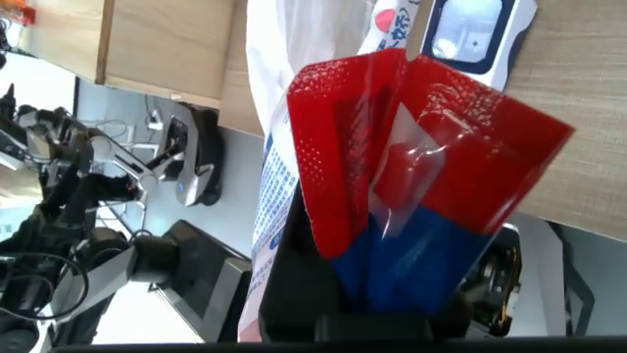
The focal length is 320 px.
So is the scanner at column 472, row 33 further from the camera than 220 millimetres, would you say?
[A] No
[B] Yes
B

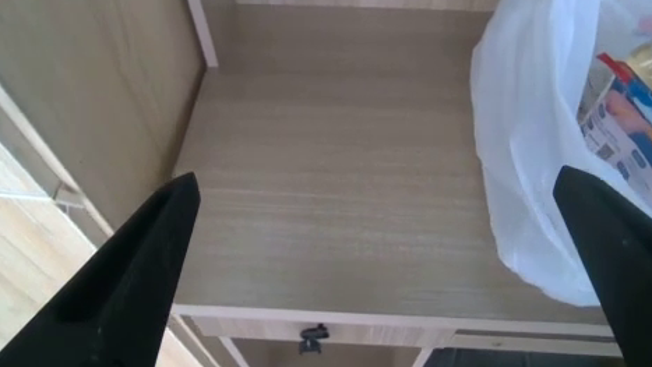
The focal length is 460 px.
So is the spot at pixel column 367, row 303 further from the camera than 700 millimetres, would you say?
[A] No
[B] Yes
A

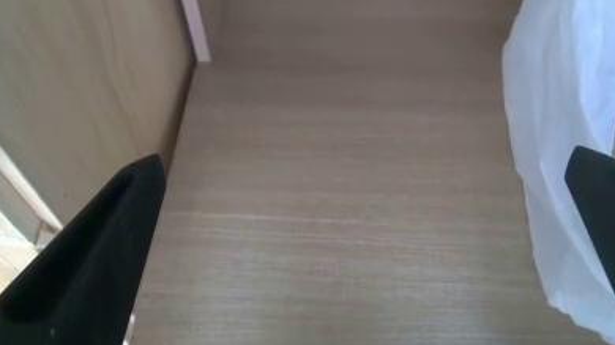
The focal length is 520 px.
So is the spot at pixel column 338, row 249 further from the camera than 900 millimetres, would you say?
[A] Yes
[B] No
B

